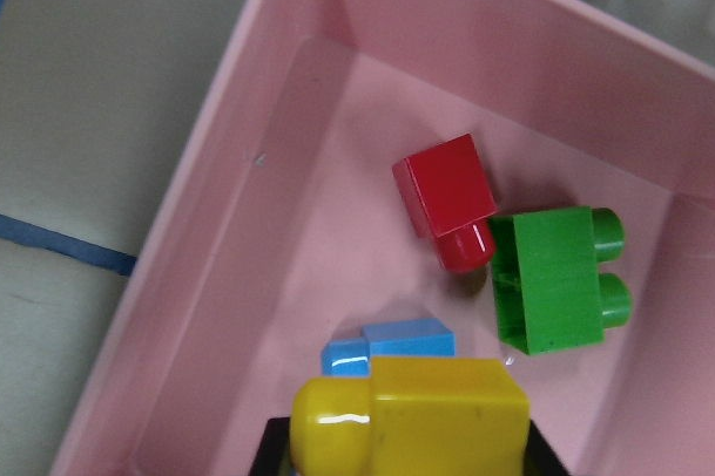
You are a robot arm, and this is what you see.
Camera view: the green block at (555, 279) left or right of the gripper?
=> Right.
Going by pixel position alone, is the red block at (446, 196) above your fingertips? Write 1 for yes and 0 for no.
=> 1.
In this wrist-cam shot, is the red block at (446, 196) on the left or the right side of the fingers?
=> Right.
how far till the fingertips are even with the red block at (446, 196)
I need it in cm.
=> 8.2 cm.
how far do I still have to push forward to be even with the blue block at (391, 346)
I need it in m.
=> 0.076 m.
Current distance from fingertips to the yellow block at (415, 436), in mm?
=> 36 mm.
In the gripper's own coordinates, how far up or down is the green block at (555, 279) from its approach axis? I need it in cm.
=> Up 3.3 cm.
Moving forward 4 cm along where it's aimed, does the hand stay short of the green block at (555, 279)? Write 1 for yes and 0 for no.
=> 1
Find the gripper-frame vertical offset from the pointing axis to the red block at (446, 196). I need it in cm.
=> Up 7.0 cm.
